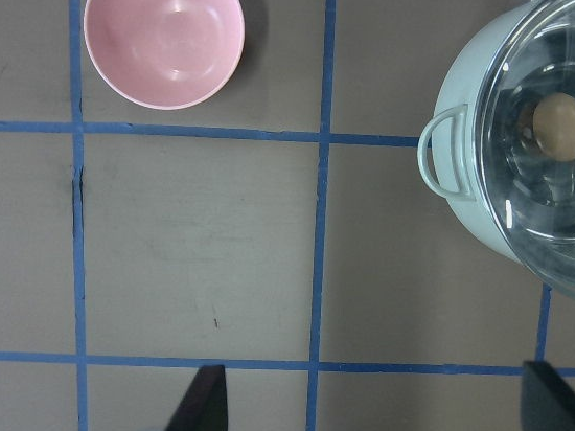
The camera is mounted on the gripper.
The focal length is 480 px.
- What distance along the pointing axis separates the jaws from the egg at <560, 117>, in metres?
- The approach-axis offset between the TCP and the egg at <560, 117> is 0.257 metres.
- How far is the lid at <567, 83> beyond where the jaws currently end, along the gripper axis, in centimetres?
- Along where the gripper points, the separation between its tips and the lid at <567, 83> is 29.1 centimetres.
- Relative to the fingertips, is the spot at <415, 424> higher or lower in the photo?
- The spot at <415, 424> is lower in the photo.
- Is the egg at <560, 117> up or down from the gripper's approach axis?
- For pointing at the egg at <560, 117>, the required vertical shift in the tool frame is up.
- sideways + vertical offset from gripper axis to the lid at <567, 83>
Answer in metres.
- To center the lid at <567, 83> on the tool axis, the gripper moves 0.200 metres right and 0.134 metres up.
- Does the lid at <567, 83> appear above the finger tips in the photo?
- Yes.
